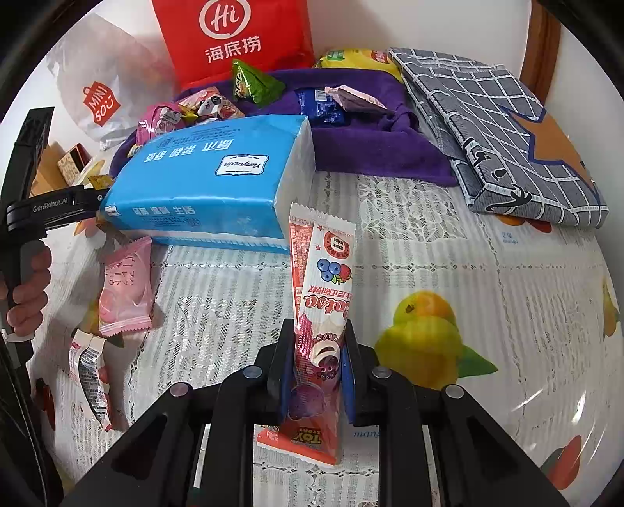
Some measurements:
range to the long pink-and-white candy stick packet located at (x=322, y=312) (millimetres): 101
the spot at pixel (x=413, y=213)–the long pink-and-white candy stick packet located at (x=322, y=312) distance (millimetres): 108
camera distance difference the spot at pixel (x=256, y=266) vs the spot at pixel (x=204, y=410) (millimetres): 89
